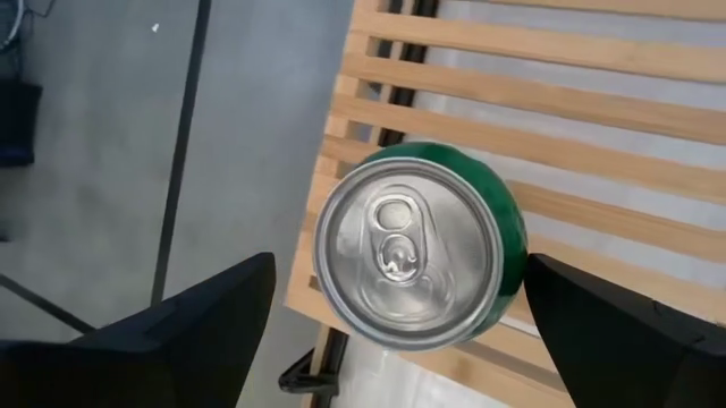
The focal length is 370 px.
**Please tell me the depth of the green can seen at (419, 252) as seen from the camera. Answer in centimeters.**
Roughly 10.1 cm from the viewpoint.

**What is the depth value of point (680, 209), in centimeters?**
That's 18.1 cm.

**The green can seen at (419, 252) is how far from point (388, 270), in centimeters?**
They're about 1.0 cm apart.

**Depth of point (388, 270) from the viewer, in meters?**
Point (388, 270) sits about 0.104 m away.

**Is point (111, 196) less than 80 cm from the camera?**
nope

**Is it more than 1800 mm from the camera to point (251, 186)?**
nope

